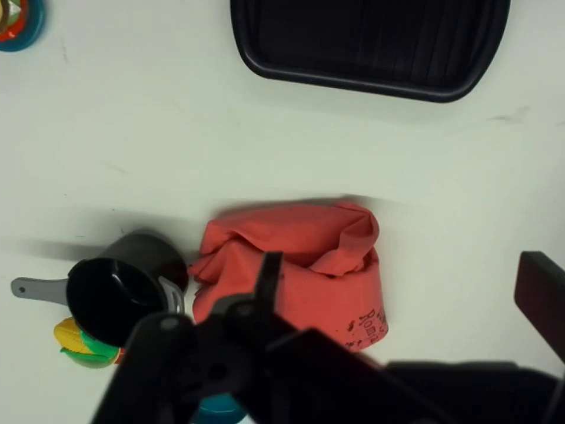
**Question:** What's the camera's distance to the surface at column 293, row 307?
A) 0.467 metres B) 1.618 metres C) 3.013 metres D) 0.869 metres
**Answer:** A) 0.467 metres

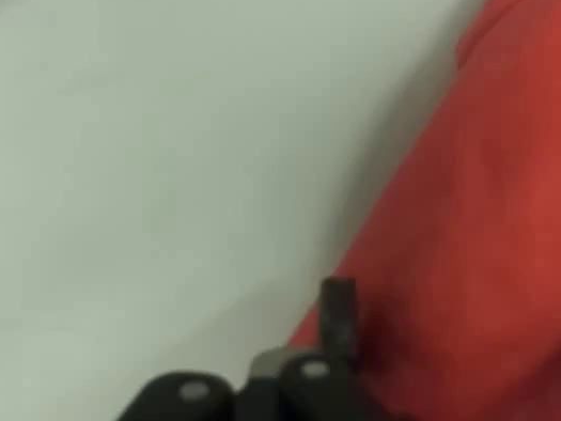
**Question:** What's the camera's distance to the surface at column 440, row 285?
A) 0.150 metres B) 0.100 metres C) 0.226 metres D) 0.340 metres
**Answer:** A) 0.150 metres

